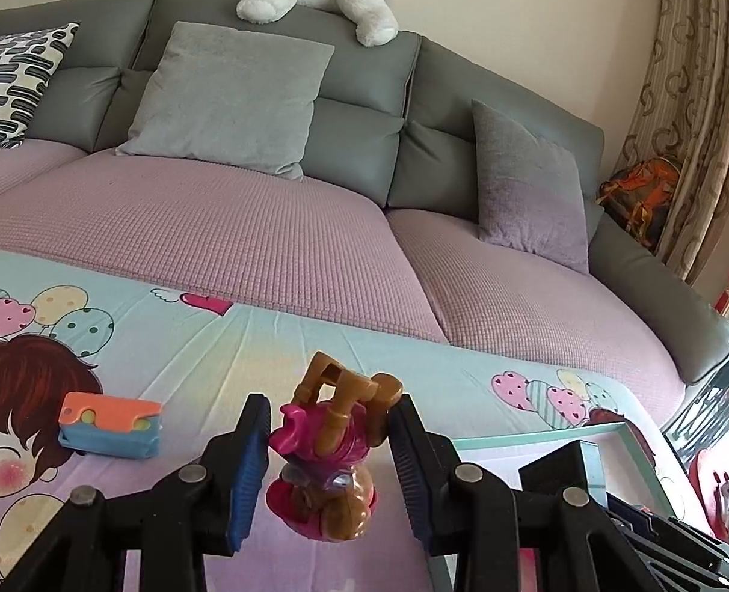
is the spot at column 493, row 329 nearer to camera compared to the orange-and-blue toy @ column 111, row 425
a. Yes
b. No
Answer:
b
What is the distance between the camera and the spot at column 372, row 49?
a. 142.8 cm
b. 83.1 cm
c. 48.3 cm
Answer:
b
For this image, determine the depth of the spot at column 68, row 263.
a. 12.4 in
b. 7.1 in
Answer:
a
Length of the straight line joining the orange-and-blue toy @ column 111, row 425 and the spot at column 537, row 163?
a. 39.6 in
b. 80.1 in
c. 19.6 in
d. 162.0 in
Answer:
a
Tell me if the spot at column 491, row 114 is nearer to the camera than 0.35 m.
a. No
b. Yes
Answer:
a
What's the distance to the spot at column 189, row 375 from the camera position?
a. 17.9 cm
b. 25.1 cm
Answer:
b
